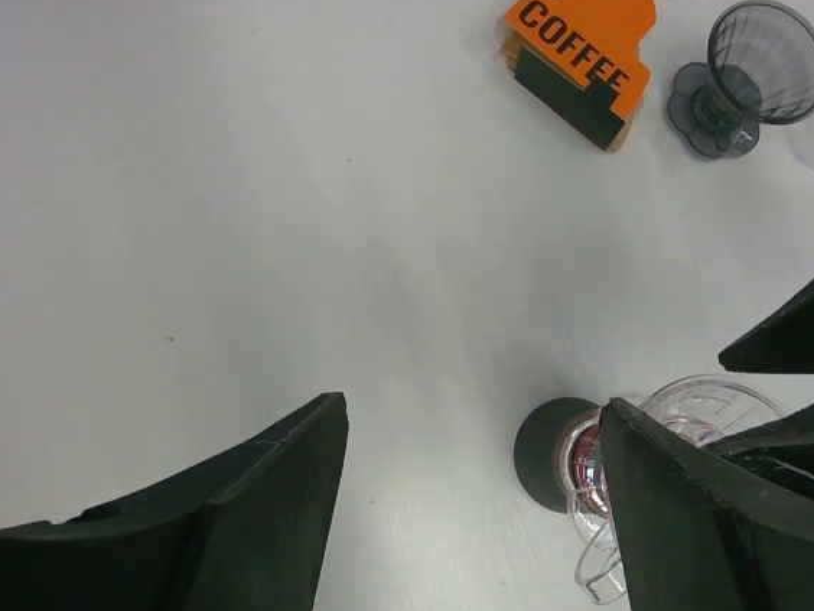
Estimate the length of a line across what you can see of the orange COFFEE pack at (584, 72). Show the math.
Physical span: about 11.2 cm
Edges: (511, 72), (648, 72)
Span in the image = 648 - 511 = 137 px
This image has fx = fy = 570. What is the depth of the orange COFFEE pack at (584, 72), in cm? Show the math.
Distance from the camera = focal length * physical span / span in the image = 570 * 11.2 / 137 = 46.6 cm
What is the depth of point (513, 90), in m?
0.486
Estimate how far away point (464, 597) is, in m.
0.425
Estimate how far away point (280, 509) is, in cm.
10.1
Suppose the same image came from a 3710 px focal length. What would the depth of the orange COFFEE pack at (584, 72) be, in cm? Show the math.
Distance from the camera = focal length * physical span / span in the image = 3710 * 11.2 / 137 = 303.3 cm
